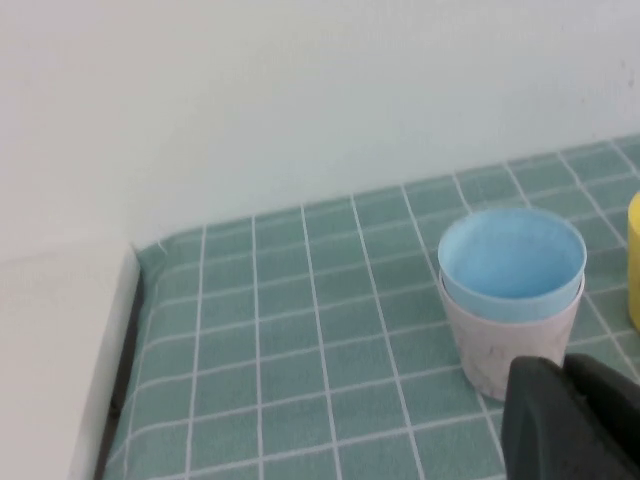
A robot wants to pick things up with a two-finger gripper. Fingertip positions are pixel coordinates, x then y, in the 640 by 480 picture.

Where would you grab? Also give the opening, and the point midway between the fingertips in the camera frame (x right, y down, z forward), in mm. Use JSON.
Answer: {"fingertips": [[432, 284], [592, 288]], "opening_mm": 90, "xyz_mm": [112, 24, 364]}

